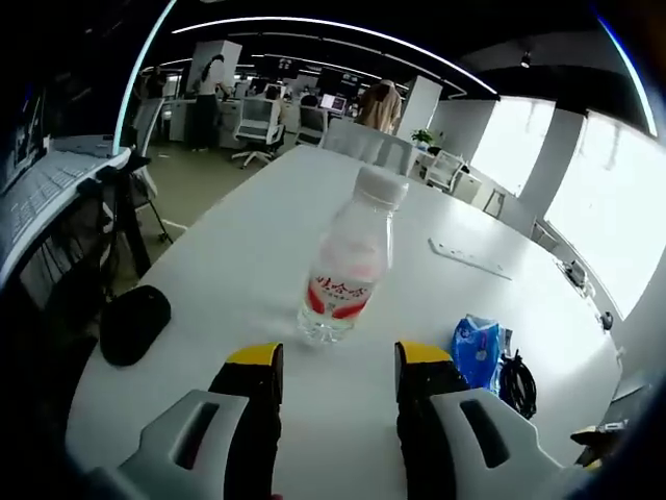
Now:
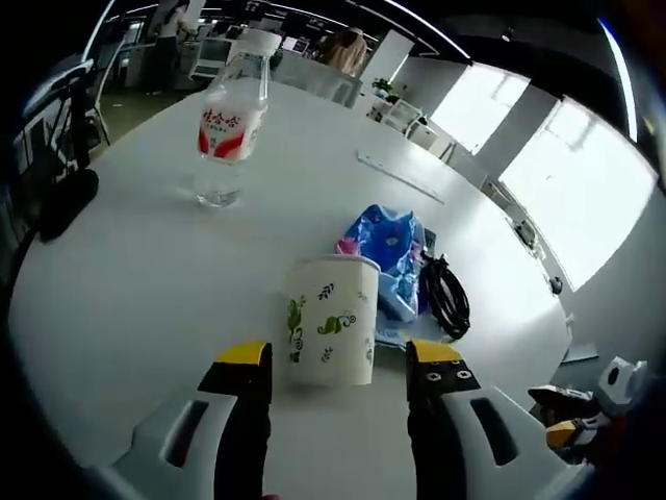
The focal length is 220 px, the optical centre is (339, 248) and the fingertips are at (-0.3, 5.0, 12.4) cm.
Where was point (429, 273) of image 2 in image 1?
[507, 373]
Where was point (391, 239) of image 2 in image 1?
[481, 352]
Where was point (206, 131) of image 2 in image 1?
[321, 295]
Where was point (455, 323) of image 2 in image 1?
[524, 411]
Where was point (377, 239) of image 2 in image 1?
[468, 354]
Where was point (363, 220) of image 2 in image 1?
[457, 338]
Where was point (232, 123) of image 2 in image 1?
[357, 293]
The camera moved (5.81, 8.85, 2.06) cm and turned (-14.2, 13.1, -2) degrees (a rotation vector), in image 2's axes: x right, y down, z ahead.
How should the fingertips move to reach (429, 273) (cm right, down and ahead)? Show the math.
Match in image 1: (507, 373)
Lens distortion: too large to triangulate
Depth ≈ 26.1 cm
Right of the camera ≈ 11.3 cm
Down from the camera ≈ 3.2 cm
Offset = (right, down, depth) − fingertips = (11.3, 3.2, 26.1) − (-0.3, 5.0, 12.4) = (11.6, -1.8, 13.7) cm
Between the fingers? no
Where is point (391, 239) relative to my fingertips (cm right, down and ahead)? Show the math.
Match in image 1: (481, 352)
Lens distortion: too large to triangulate
Depth ≈ 25.2 cm
Right of the camera ≈ 6.1 cm
Down from the camera ≈ -1.1 cm
Offset = (right, down, depth) − fingertips = (6.1, -1.1, 25.2) − (-0.3, 5.0, 12.4) = (6.4, -6.1, 12.8) cm
Between the fingers? no
